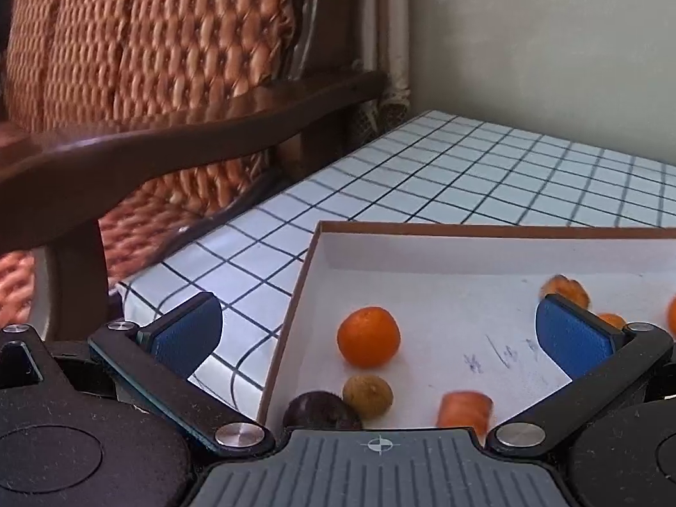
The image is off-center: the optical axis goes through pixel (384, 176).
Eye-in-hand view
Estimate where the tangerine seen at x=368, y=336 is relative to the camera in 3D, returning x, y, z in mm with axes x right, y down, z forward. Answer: (-8, 95, 285)
